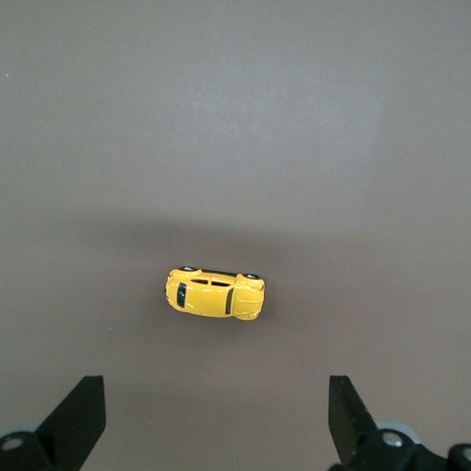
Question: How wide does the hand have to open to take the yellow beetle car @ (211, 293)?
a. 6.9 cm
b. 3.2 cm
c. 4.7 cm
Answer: c

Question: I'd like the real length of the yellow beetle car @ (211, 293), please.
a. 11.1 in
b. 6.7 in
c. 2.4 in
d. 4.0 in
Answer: d

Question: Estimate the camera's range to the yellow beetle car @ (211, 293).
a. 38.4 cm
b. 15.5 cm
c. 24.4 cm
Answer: a

